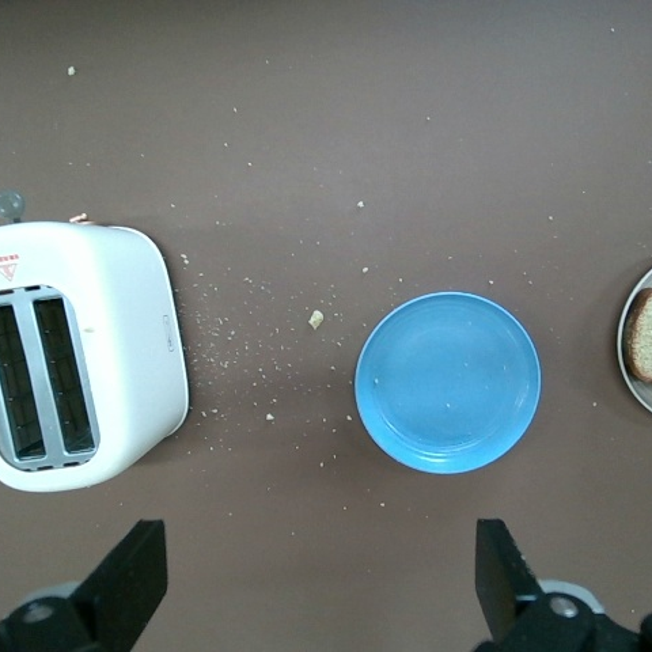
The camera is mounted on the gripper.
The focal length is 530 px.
Is the white toaster within a radius of 20 cm around the gripper fingertips?
A) Yes
B) No
B

How far are the gripper fingertips from the blue plate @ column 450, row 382?
A) 187.2 cm
B) 114.7 cm
C) 70.3 cm
D) 43.0 cm
D

